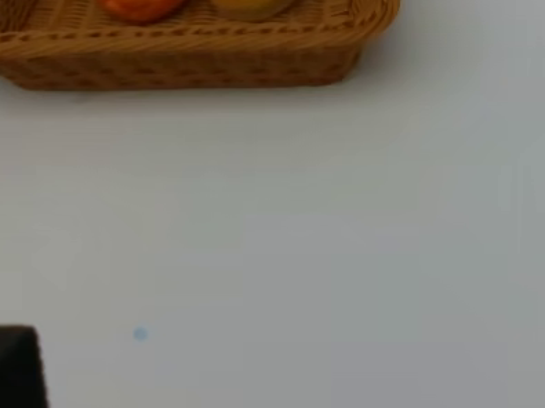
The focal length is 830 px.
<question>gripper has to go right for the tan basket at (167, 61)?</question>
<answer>no</answer>
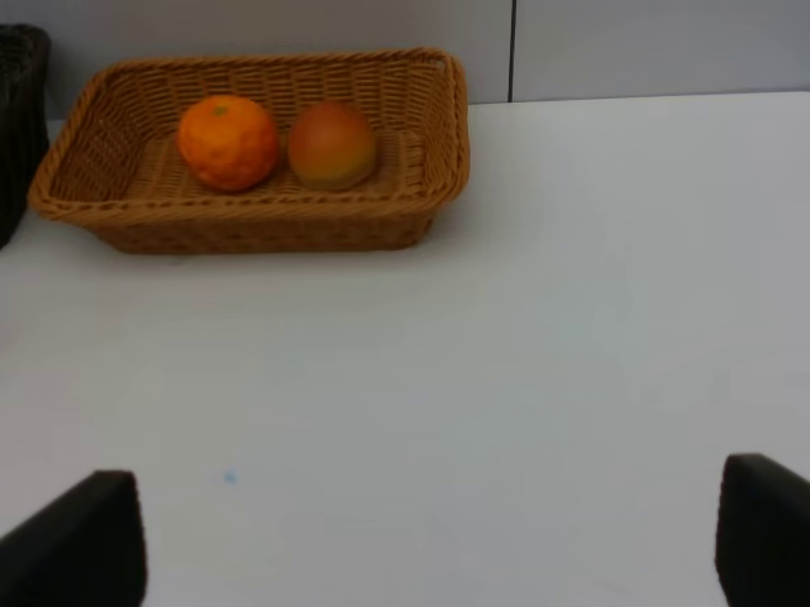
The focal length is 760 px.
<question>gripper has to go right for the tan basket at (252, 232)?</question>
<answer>no</answer>
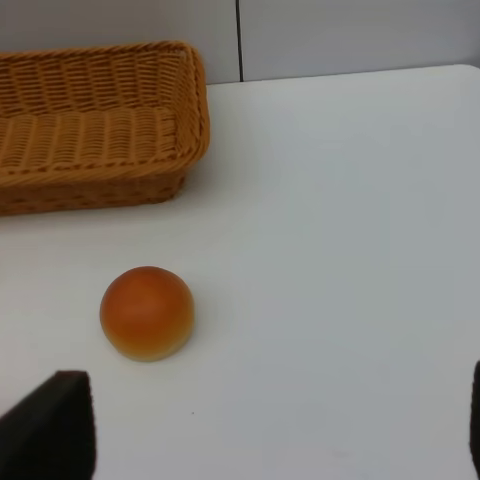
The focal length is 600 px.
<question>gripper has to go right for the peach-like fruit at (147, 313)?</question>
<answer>no</answer>
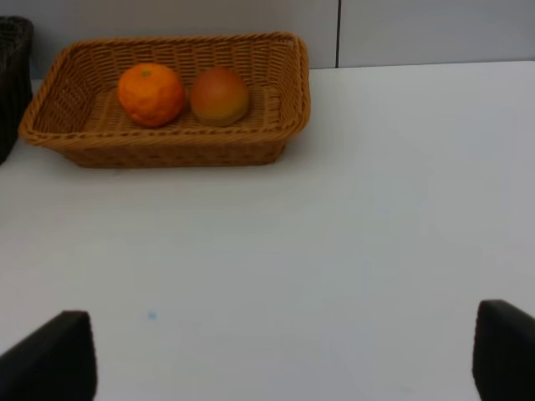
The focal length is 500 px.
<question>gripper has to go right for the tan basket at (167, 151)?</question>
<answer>no</answer>
